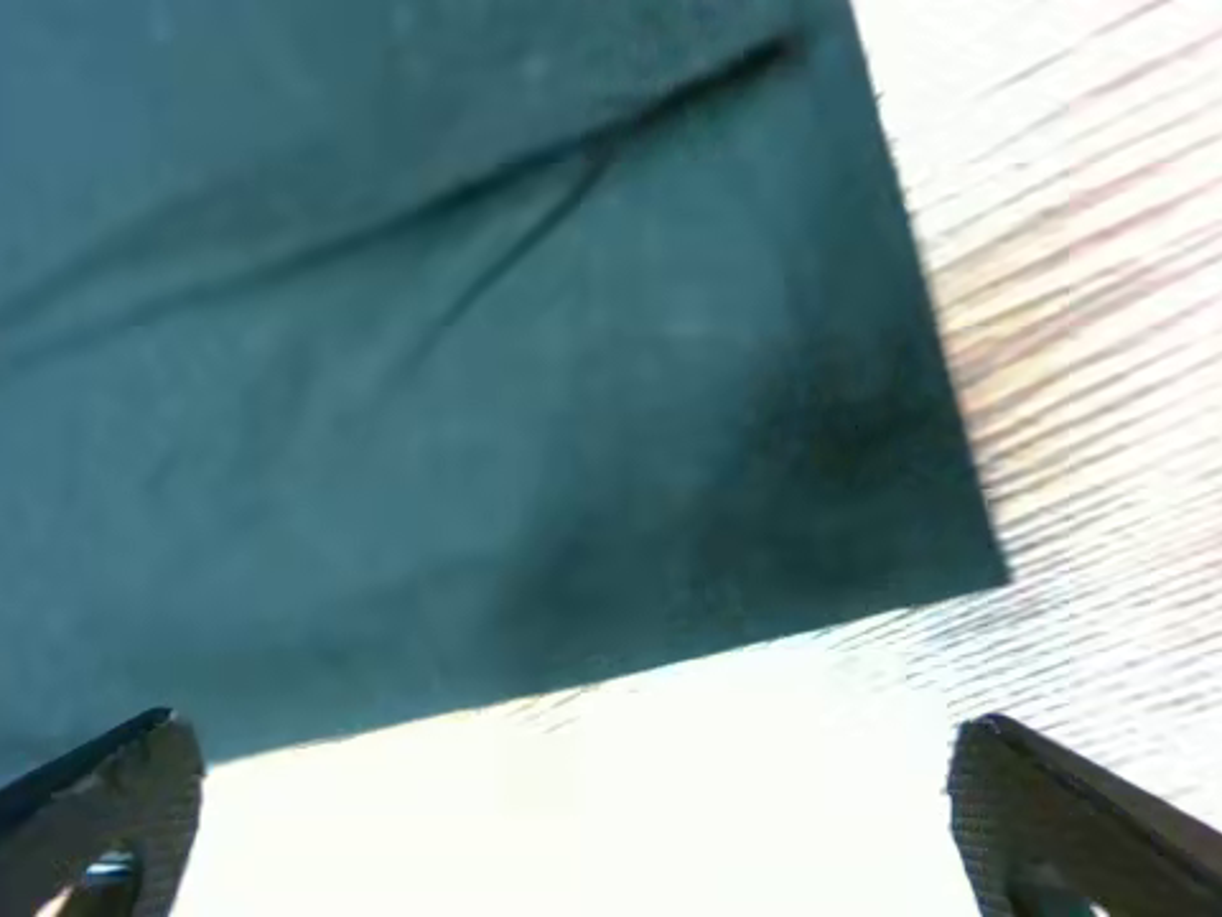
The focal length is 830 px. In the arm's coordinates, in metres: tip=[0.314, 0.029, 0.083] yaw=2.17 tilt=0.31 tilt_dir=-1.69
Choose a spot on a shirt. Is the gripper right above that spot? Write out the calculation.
Shirt: at (329, 332)
Where the gripper would land: (674, 523)
Gap right in the image ≈ -0.082 m
Gap up in the image ≈ 0.041 m
Image right, in the arm's axes = (cos(yaw), sin(yaw)) = (cos(2.17), sin(2.17)) = (-0.564, 0.826)
Image up, in the arm's axes = (-sin(yaw), cos(yaw)) = (-0.826, -0.564)
Move = gap right × image right + gap up × image up = -0.082 × (-0.564, 0.826) + 0.041 × (-0.826, -0.564) = (0.012, -0.091) m
Goal = tip + move = (0.314, 0.029) + (0.012, -0.091) = (0.326, -0.062) m
Distance to move = √(0.012² + (-0.091)²) = 0.092 m
Lined up (within 0.02 m)? 0.092 ≥ 0.02, so no
